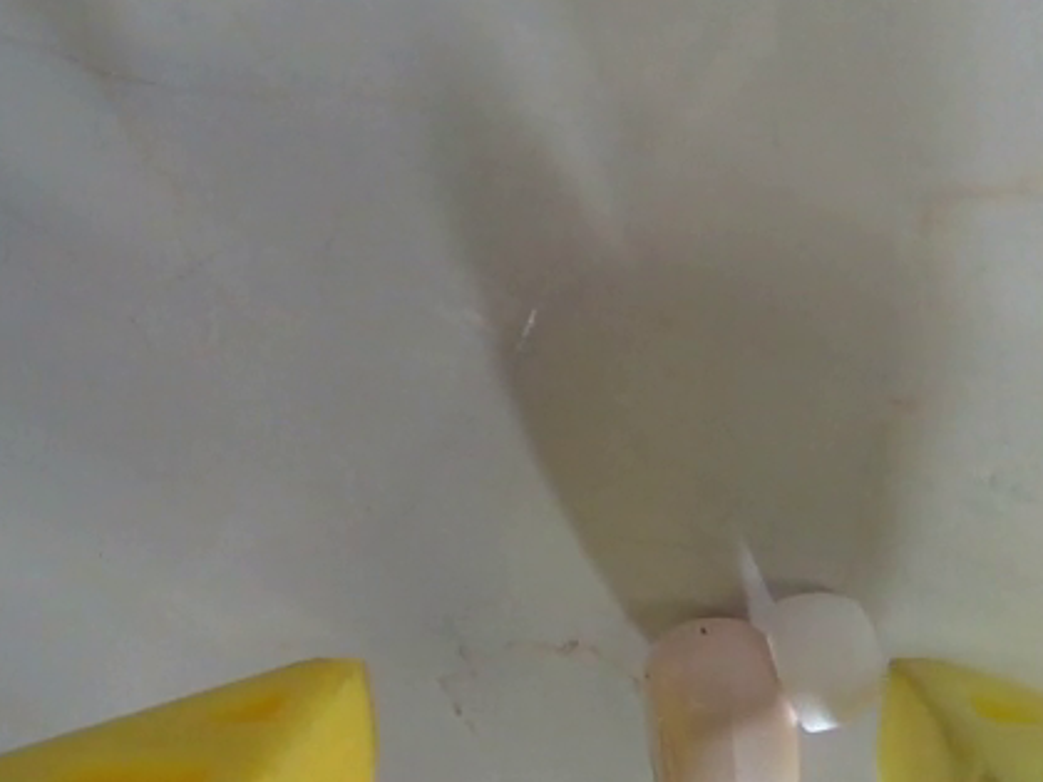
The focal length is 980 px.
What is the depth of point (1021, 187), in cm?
7.9
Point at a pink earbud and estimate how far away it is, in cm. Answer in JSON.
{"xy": [721, 738], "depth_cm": 9.1}
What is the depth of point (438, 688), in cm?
11.3
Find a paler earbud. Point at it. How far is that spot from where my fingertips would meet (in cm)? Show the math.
Where the fingertips would meet: pixel (627, 708), depth: about 9.4 cm
Paler earbud: pixel (825, 659), depth: about 9.7 cm
Forward = object depth - fingertip depth = 9.7 - 9.4 = 0.3 cm
Right of the fingertips: about 2.0 cm
Down from the fingertips: about -0.4 cm
Distance = sqrt(forward^2 + right^2 + down^2) = sqrt(0.3^2 + 2.0^2 + (-0.4)^2) = 2.1 cm
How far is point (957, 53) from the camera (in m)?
0.08
